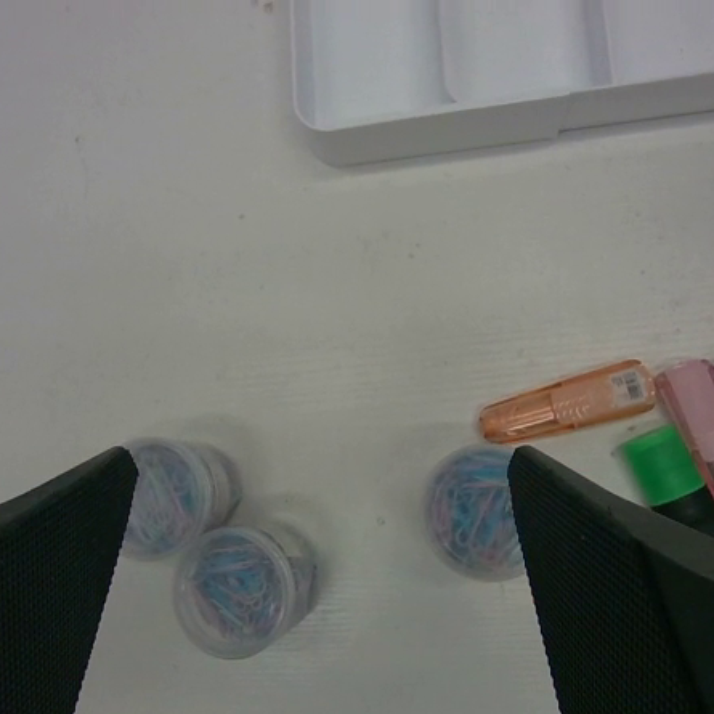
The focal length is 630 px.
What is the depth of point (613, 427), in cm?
31.2
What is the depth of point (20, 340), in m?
0.38
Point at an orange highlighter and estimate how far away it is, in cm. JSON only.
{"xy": [565, 400], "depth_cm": 30.6}
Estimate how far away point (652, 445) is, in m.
0.29
